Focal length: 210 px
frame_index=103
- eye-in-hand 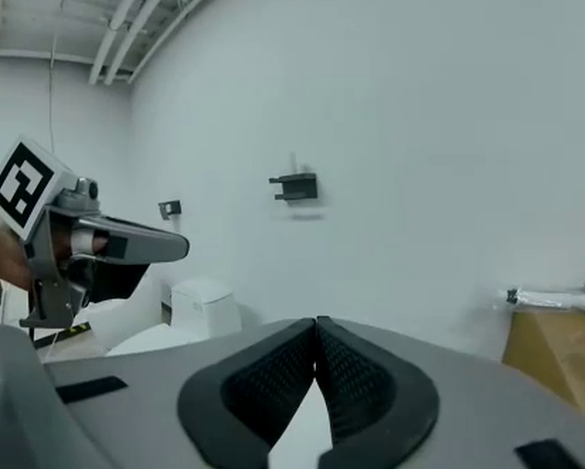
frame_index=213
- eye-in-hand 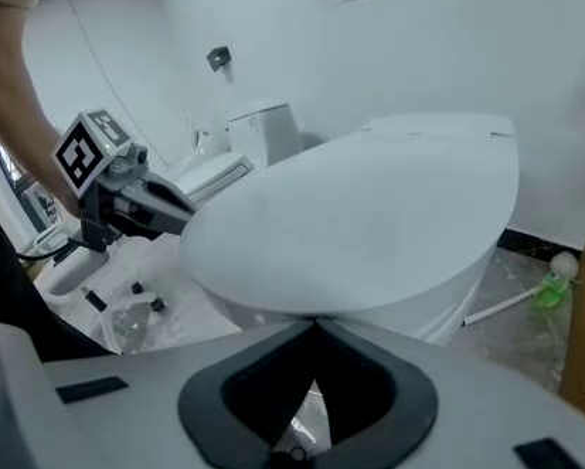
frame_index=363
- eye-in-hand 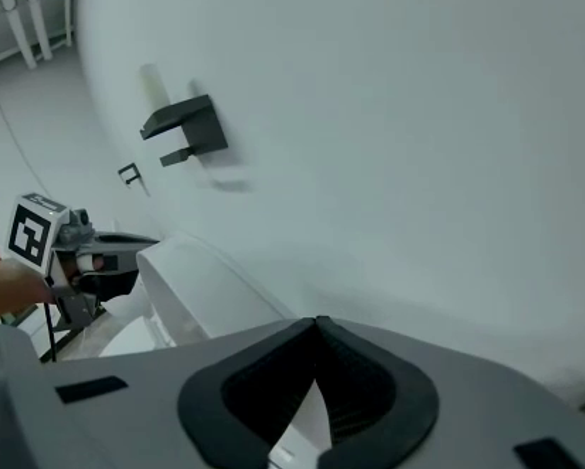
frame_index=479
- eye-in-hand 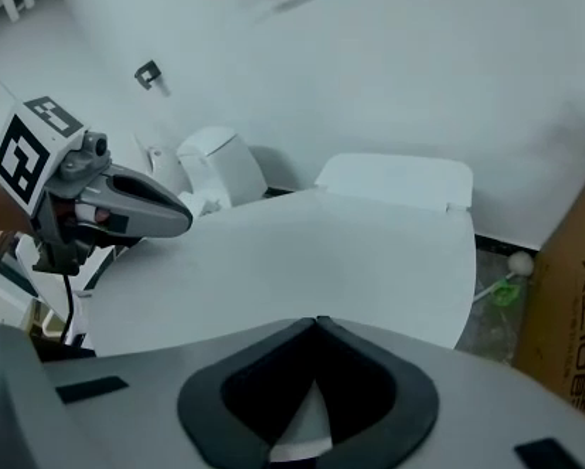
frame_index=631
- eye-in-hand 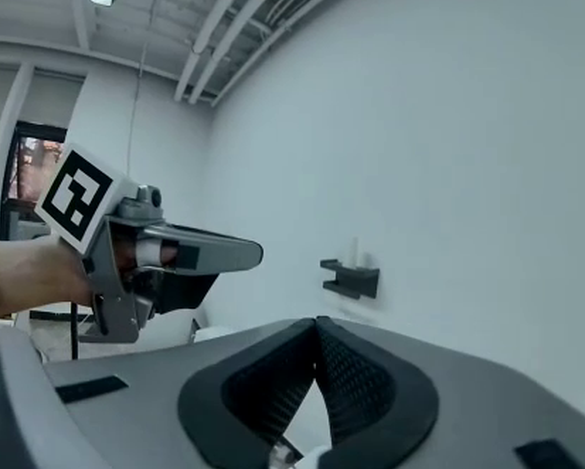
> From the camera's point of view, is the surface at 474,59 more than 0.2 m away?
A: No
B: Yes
B: Yes
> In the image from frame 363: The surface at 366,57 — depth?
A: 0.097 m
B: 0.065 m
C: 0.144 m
C: 0.144 m
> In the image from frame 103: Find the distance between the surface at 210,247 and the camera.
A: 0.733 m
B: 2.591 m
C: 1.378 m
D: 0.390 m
C: 1.378 m
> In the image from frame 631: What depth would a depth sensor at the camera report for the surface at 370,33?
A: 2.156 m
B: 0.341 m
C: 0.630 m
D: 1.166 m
C: 0.630 m
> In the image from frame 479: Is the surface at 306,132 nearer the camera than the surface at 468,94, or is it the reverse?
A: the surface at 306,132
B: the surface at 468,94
B: the surface at 468,94
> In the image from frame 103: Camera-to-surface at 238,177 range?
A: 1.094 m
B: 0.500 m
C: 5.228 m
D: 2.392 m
A: 1.094 m
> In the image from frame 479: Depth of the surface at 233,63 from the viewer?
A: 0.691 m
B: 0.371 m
A: 0.691 m
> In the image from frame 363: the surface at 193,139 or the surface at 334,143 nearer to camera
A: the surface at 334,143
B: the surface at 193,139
A: the surface at 334,143
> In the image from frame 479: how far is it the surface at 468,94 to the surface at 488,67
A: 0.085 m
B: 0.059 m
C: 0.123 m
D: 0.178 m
A: 0.085 m
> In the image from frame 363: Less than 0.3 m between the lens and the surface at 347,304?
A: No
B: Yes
A: No
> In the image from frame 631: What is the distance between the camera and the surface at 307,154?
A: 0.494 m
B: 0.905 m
B: 0.905 m
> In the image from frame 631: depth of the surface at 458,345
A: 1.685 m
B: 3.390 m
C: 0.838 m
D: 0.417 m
D: 0.417 m
